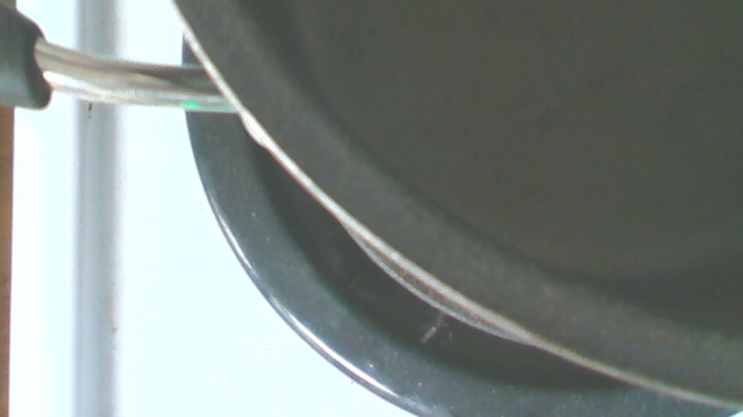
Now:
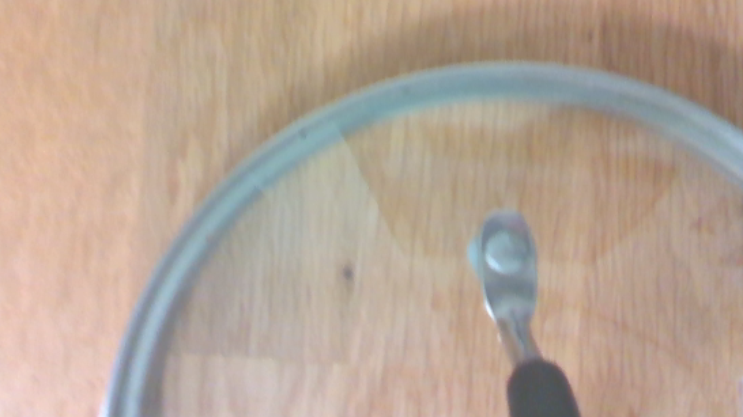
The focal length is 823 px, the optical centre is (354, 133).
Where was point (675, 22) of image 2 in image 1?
out of view
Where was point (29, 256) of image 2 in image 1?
out of view
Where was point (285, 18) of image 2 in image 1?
out of view
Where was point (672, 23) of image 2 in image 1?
out of view
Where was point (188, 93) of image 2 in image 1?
out of view
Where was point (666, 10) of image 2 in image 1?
out of view
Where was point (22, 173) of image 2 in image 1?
out of view
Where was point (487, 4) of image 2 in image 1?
out of view
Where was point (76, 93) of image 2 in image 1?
out of view
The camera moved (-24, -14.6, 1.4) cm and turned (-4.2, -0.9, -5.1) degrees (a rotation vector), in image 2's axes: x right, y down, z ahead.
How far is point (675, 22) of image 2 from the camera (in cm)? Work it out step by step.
Match in image 1: out of view, so can't triangulate
Depth: about 17.9 cm
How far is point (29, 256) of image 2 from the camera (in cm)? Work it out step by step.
Match in image 1: out of view, so can't triangulate
Depth: about 18.4 cm
